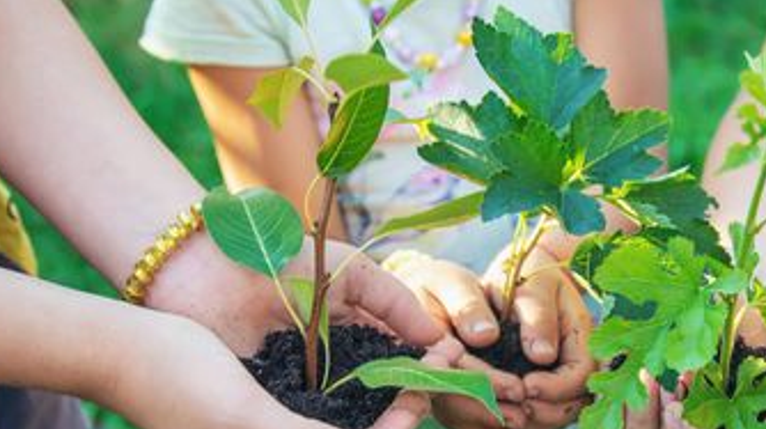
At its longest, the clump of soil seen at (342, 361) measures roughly 0.09 m.
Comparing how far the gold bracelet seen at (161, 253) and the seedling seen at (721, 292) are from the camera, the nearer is the seedling.
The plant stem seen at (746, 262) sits 1.02 m from the camera.
